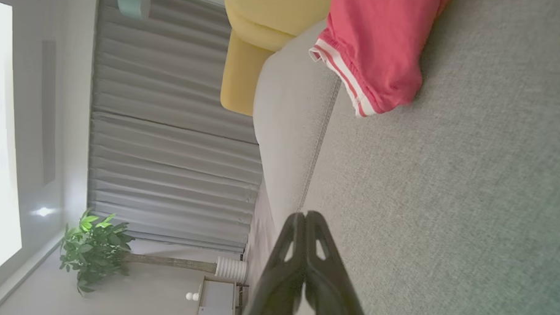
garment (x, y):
x=387, y=26
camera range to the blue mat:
not in the image
